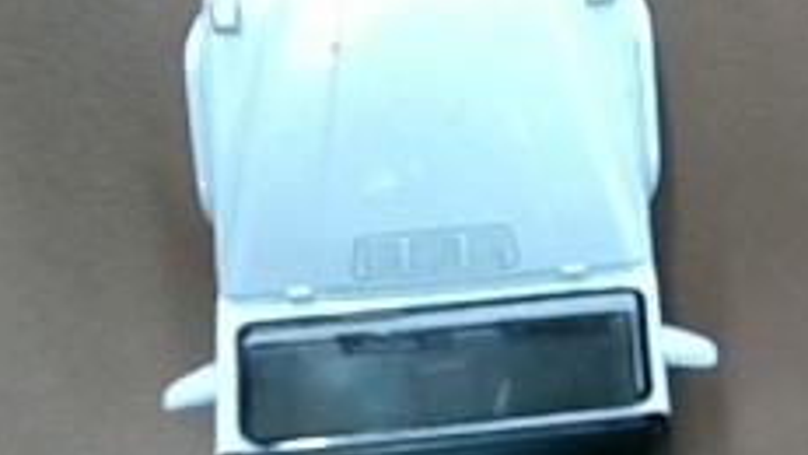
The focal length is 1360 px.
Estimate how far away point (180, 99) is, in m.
0.17
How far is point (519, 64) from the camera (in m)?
0.15
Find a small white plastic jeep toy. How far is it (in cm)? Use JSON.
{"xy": [421, 75], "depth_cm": 14.5}
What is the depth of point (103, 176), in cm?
17.2
